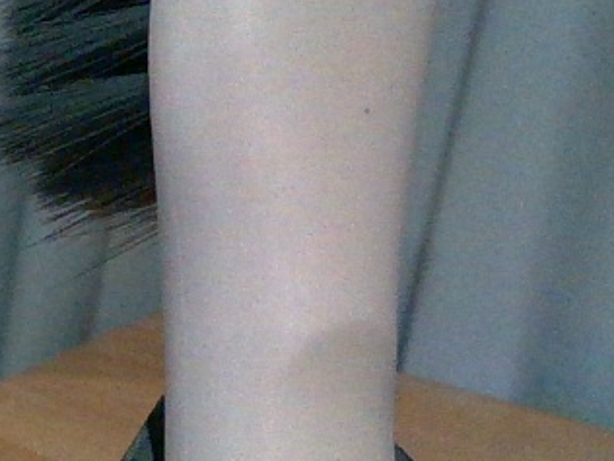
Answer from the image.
Could you estimate how far the spot at pixel x=288, y=201 is from the camera? Roughly is fine.

About 3 in

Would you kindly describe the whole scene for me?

A pale, smooth, upright shape that looks like a bare limb fills the middle of the view. Behind it are blue-grey folds of fabric and a brown, wood-like surface, with a clump of dark strands at the upper left.

Which has the lower depth value, the surface at x=232, y=386 or the surface at x=506, y=259?

The surface at x=232, y=386

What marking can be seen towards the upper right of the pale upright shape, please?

A small dark dot

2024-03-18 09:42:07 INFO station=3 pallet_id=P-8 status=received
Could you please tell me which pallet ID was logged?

P-8

Give the depth of the surface at x=478, y=67 relative to the camera. Roughly is fine.

About 26 in

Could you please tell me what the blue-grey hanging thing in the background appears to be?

A curtain

Estimate the distance from the camera to the surface at x=523, y=2. Roughly is fine.

About 25 in

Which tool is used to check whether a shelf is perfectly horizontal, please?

A spirit level

